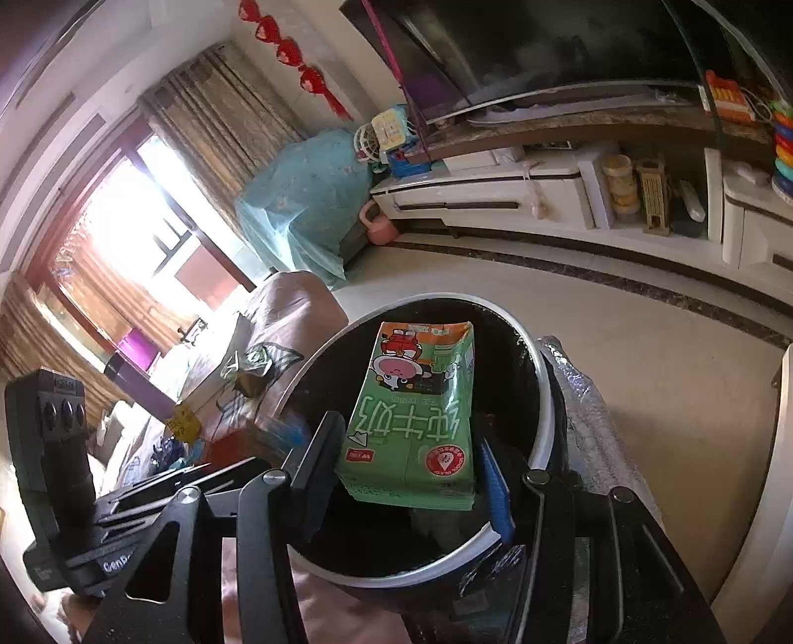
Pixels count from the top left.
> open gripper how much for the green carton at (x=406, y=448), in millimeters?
About 44 millimeters.
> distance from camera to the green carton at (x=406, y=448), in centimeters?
About 10.2 centimeters.
